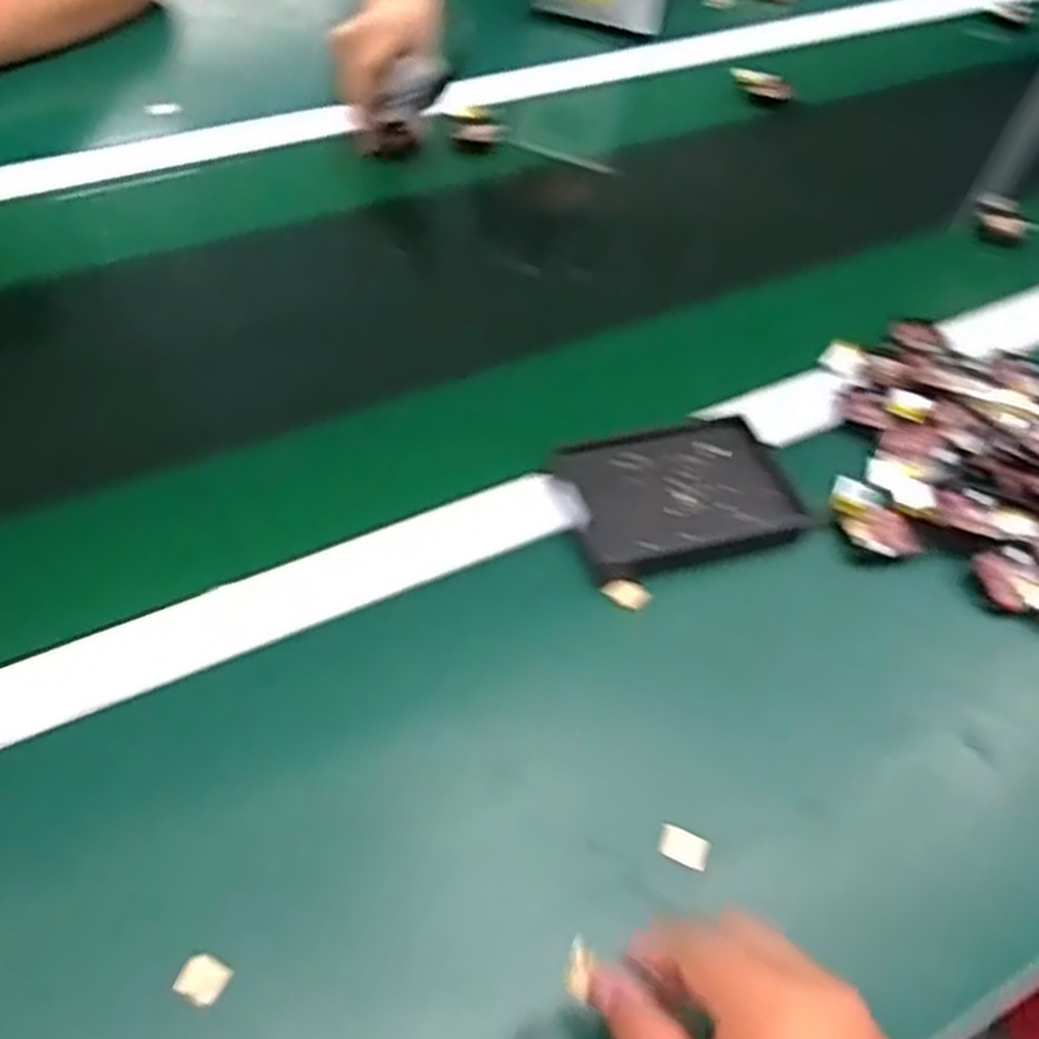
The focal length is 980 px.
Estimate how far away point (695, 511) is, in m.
0.581
